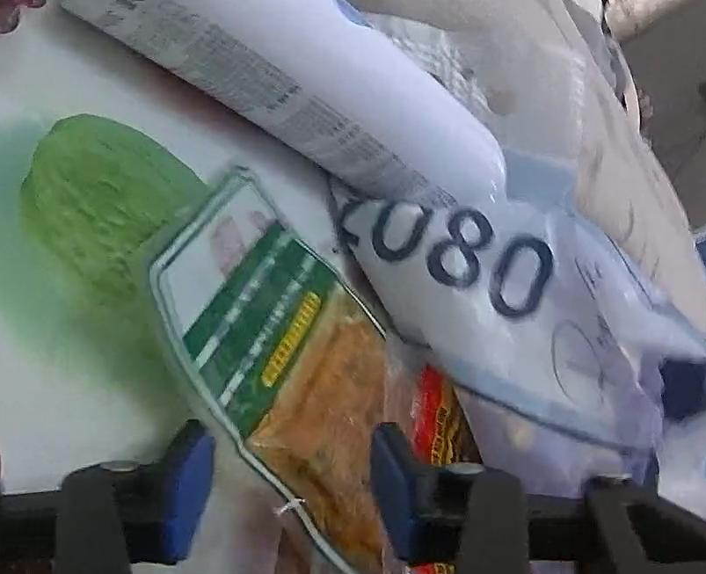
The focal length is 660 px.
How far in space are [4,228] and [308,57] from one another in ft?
0.373

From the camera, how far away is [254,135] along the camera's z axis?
24.5 centimetres

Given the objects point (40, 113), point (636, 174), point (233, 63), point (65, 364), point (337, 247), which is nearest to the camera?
point (65, 364)

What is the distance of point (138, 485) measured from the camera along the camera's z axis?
9.8 cm

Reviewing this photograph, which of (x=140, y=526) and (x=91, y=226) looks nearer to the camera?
(x=140, y=526)

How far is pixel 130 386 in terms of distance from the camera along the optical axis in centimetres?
15.7

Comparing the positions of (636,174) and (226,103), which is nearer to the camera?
(226,103)

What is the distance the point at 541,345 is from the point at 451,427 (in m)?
0.044

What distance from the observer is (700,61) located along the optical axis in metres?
1.746

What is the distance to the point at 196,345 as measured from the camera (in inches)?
6.43

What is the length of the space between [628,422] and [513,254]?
0.251 ft

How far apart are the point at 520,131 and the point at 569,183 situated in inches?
1.57

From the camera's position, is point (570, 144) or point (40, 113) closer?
point (40, 113)

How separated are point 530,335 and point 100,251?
0.152m

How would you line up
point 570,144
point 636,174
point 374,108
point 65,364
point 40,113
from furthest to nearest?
point 636,174 > point 570,144 > point 374,108 > point 40,113 > point 65,364

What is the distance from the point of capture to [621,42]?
1.719 metres

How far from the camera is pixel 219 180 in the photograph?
0.717ft

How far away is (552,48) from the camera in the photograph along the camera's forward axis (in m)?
0.346

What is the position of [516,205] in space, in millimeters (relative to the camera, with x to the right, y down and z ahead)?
(64, -32, 252)

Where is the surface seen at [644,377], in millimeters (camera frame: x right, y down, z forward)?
(108, 33, 226)

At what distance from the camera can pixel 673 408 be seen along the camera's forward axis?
0.752ft

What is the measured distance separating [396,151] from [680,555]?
187 millimetres

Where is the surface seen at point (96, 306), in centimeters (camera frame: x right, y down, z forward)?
(-6.5, 0.5, 15.8)
